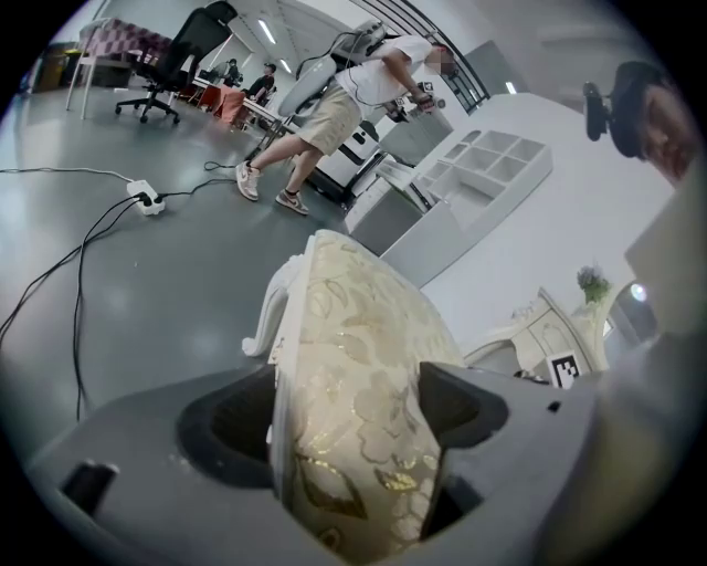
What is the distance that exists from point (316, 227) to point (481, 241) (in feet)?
4.51

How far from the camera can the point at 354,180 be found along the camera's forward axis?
93.19 inches

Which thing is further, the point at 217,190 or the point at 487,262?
the point at 487,262

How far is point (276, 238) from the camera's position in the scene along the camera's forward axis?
0.88 m

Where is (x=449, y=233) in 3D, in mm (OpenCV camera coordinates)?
(708, -360, 1110)

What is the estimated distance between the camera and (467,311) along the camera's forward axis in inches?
43.02

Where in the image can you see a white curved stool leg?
[272, 320]

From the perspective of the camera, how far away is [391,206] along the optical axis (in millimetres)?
1510

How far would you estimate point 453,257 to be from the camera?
128.4 centimetres

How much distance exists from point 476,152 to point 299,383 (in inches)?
87.38

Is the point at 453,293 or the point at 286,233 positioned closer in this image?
the point at 286,233

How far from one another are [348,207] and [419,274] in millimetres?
1437

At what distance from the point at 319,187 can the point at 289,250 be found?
1517mm

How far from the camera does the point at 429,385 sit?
7.3cm

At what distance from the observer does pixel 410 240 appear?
43.36 inches

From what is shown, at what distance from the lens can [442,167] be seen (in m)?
1.50

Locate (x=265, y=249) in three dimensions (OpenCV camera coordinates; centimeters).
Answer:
(-44.1, -16.7, 77.6)

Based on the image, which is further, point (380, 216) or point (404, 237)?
point (380, 216)
